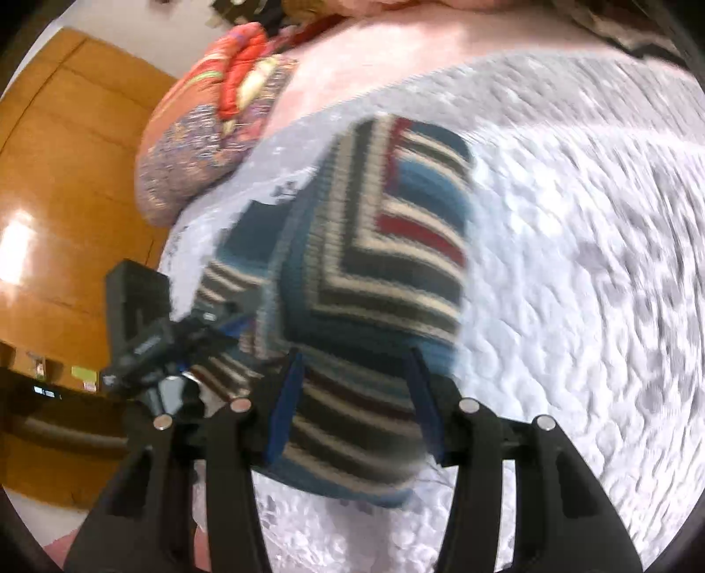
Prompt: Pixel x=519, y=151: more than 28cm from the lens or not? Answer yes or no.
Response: no

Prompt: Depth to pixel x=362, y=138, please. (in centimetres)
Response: 16.4cm.

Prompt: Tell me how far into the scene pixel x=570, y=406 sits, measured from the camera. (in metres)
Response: About 0.111m from the camera.

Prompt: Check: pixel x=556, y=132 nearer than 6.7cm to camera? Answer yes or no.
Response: no

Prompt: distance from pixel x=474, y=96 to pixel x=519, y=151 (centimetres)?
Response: roughly 10.1cm

